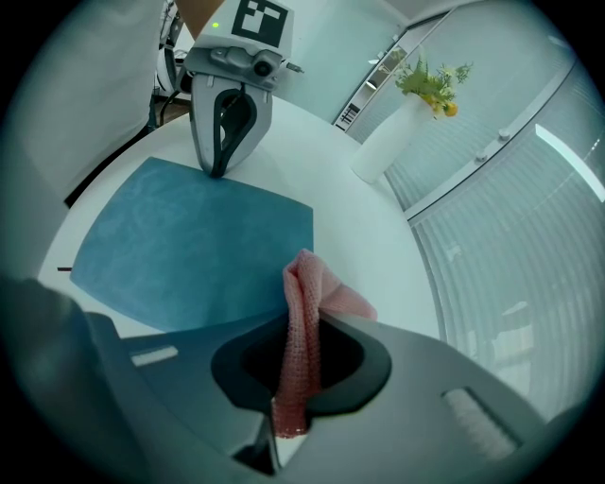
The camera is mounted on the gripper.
estimated depth of the cloth at [304, 313] (centimetres): 9
distance camera to the surface at [397, 200] (centimetres): 41
camera range to the vase at [401, 122] (centimetres): 23
camera range to the blue cover at [189, 240] (centimetres): 9
sensor-to-surface at [381, 115] distance (centimetres): 68
the surface at [395, 145]-the surface at [180, 231] closer to camera: surface at [180, 231]
excess range of the surface at [259, 219] relative to the surface at [186, 291] (centimetres): 6
camera range to the surface at [343, 316] (centimetres): 9
